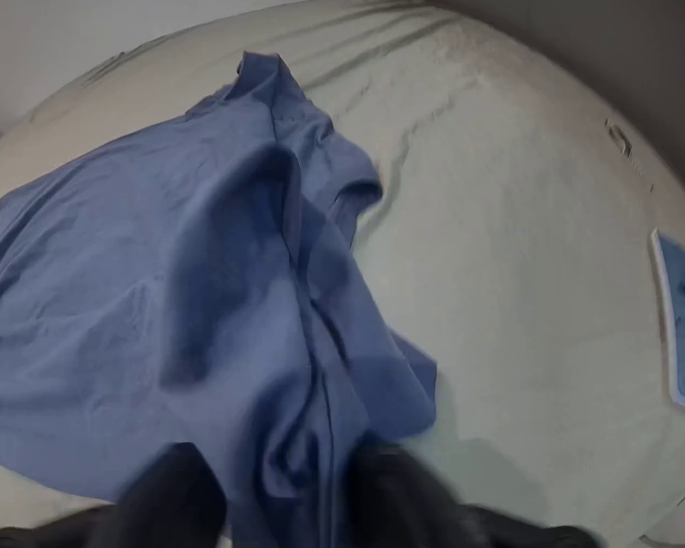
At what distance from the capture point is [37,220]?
28.4 cm

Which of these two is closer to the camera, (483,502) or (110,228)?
(483,502)

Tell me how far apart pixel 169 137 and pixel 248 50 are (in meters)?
0.304

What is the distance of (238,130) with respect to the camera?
1.033 ft

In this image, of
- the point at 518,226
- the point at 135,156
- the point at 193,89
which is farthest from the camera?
the point at 193,89

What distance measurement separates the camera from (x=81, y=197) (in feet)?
0.981

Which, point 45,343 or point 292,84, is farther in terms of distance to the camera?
point 292,84

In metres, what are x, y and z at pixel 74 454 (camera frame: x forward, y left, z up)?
(0.139, 0.193, -0.131)

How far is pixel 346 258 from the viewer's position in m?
0.205

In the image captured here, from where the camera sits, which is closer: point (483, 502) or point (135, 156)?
point (483, 502)

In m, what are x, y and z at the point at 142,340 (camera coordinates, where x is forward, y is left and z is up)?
(0.190, 0.146, -0.048)

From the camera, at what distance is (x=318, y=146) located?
29.4 centimetres

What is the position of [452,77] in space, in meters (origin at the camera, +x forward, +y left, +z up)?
(0.352, -0.156, 0.264)

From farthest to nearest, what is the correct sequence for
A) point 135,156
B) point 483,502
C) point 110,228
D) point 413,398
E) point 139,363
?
point 135,156, point 110,228, point 139,363, point 413,398, point 483,502

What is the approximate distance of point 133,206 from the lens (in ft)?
0.896

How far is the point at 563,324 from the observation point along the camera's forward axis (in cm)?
16.3

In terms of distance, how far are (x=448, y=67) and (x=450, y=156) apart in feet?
0.799

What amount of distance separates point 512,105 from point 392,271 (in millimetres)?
297

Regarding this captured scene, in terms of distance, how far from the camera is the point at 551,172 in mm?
238

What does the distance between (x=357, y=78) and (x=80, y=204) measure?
1.292 ft

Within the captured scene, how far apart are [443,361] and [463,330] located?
0.072 feet

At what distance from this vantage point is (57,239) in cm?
26.0
